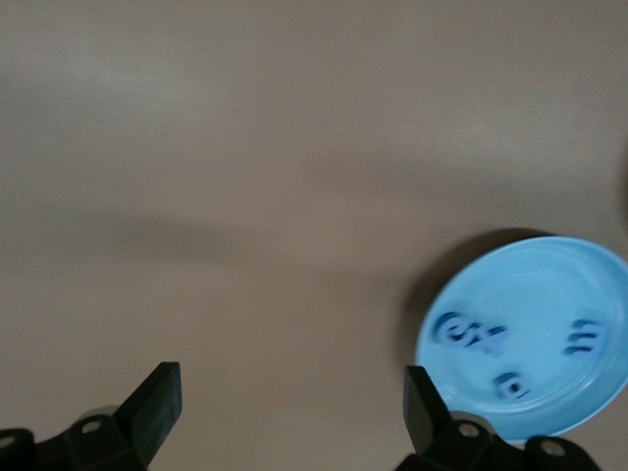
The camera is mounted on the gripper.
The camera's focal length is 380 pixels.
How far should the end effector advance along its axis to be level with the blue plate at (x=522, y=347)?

~17.8 cm

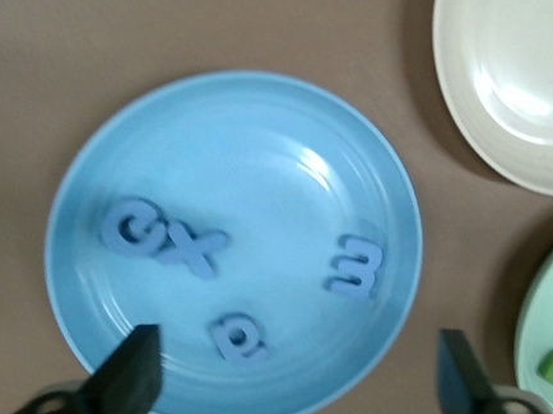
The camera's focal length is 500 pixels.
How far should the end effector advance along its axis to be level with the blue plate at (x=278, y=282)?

~12.5 cm

